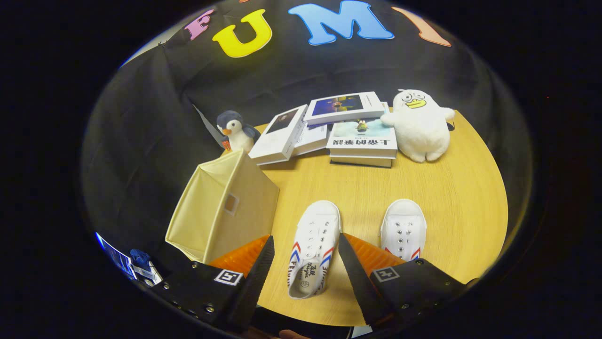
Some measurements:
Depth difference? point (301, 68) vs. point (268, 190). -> 0.141 m
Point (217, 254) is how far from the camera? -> 0.182 m
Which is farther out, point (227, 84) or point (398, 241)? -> Point (227, 84)
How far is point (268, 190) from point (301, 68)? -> 0.601 m
